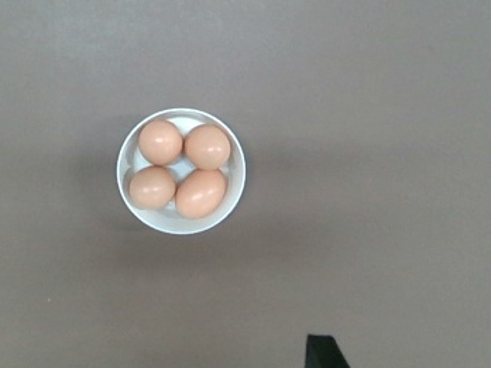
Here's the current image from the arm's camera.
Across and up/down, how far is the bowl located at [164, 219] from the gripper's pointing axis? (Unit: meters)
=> left 0.006 m and down 0.051 m
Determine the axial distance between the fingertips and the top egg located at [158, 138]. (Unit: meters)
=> 0.340 m
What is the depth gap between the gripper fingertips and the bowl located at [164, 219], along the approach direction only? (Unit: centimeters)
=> 35.8 cm
